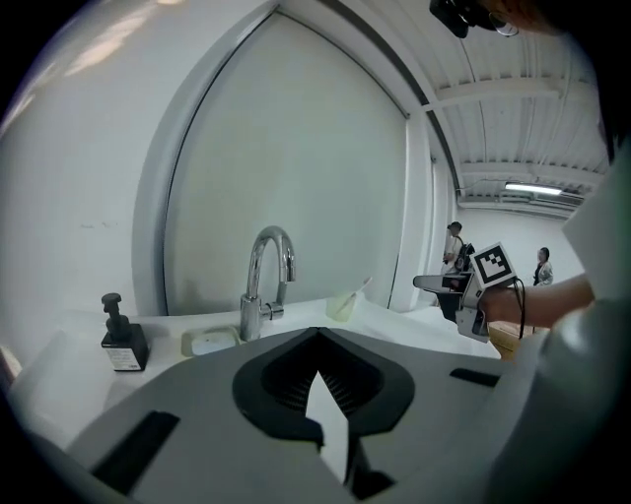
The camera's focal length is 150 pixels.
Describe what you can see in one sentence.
A white sink counter holds a chrome faucet, a dark pump bottle, a dish with a pale bar and a pale cup with a toothbrush, while a hand-held device and people are visible to the right.
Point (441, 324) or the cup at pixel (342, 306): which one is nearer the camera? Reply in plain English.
The cup at pixel (342, 306) is the nearer one.
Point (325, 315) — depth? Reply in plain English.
Its depth is about 49.0 cm.
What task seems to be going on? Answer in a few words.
Handling items at a bathroom sink
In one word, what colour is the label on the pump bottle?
White
